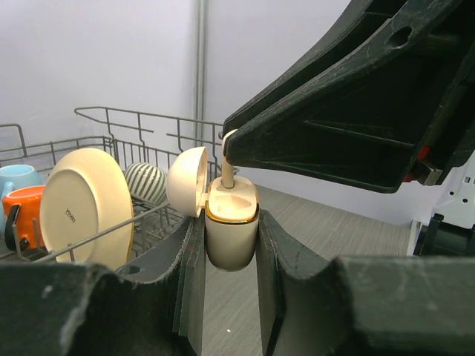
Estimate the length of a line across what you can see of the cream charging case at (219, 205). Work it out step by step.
True size ≈ 5.1 cm
Endpoints: (182, 153), (253, 253)
Size in pixels = √((253 − 182)² + (253 − 153)²) = 123 px
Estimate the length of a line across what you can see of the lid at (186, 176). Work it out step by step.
True size ≈ 2.9 cm
Endpoints: (185, 215), (188, 149)
Size in pixels = √((188 − 185)² + (215 − 149)²) = 66 px
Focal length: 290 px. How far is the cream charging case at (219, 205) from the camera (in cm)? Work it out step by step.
Distance from the camera = focal length × true size / size in pixels = 290 × 5.1 / 123 = 12.0 cm
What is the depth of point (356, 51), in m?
0.12
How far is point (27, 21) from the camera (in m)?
0.58
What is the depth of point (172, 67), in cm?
90.6
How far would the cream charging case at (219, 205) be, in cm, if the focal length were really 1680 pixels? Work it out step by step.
Distance from the camera = focal length × true size / size in pixels = 1680 × 5.1 / 123 = 69.7 cm
